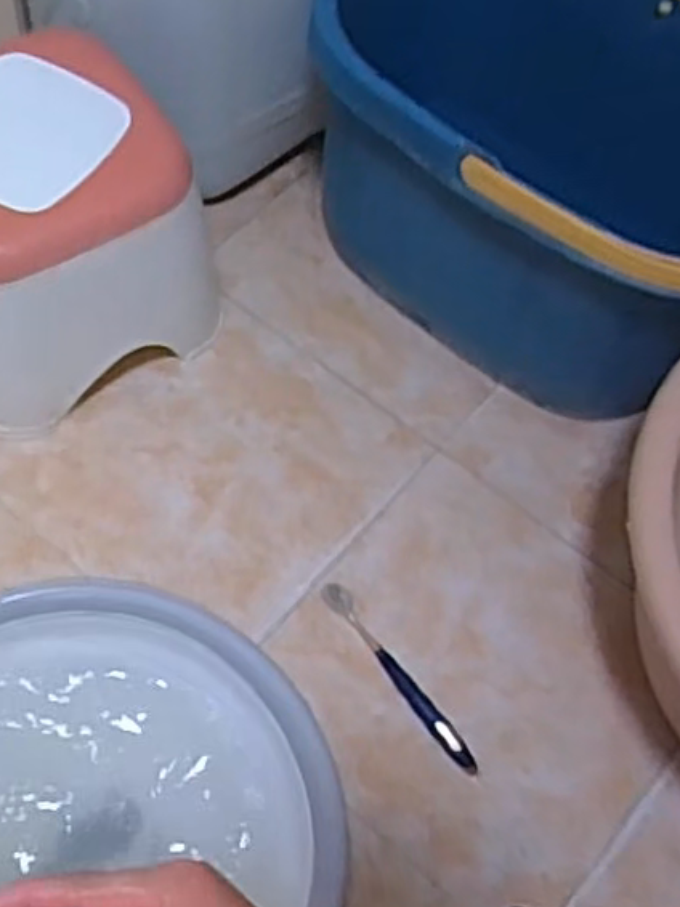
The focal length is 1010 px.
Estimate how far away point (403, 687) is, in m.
0.809
